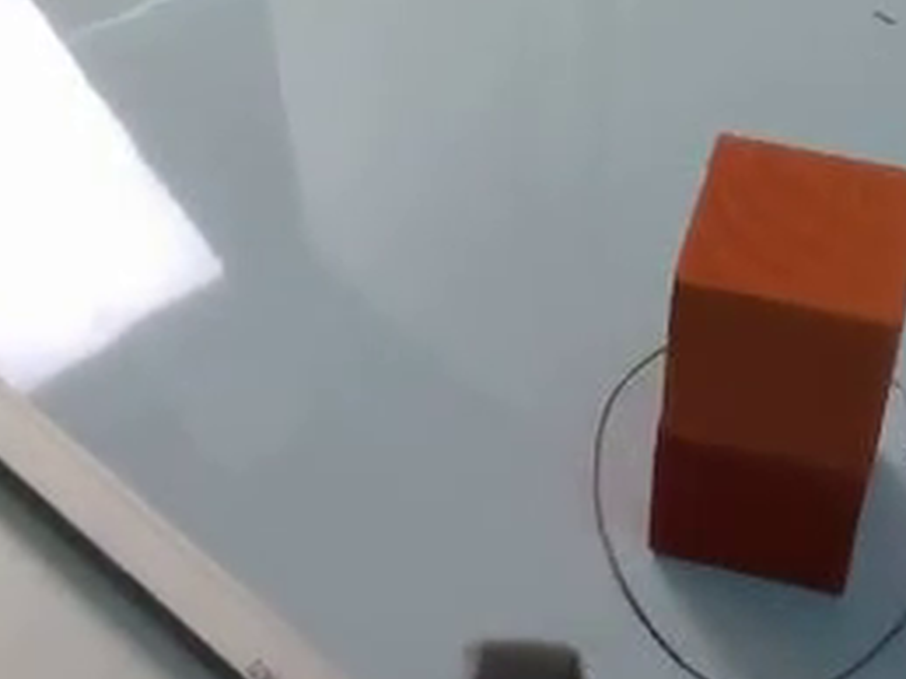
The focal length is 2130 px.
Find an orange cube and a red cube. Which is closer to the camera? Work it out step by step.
Orange cube: at (799, 288), depth ≈ 44.8 cm
Red cube: at (757, 498), depth ≈ 49.4 cm
Depths: 44.8 < 49.4
Closer: orange cube
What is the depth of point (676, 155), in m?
0.632
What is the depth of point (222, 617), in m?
0.507
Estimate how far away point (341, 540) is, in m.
0.523
